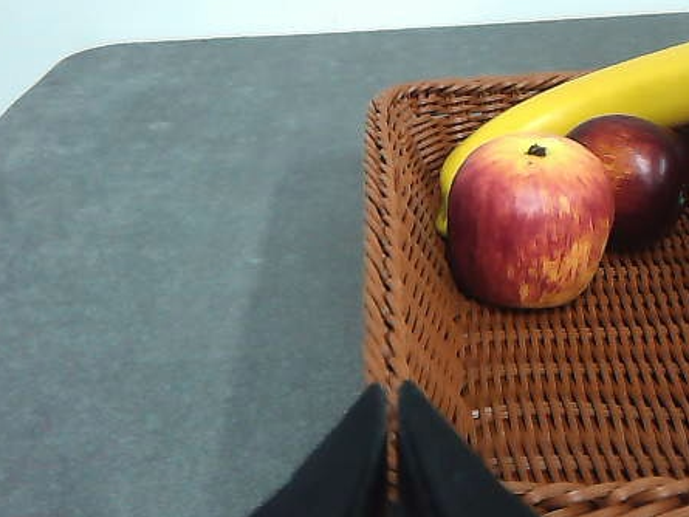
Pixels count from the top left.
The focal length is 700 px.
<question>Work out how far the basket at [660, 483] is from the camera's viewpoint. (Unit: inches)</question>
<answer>About 7.3 in.</answer>
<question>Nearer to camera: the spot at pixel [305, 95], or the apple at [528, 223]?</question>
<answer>The apple at [528, 223], by the look of it.</answer>
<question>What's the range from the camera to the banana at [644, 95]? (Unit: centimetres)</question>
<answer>Roughly 33.7 cm.</answer>
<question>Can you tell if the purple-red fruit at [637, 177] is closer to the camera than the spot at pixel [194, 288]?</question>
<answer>yep</answer>
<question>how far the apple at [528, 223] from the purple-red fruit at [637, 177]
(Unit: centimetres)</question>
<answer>Estimated: 7.4 cm.</answer>
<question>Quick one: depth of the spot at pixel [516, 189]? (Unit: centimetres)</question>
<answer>About 27.3 cm from the camera.</answer>
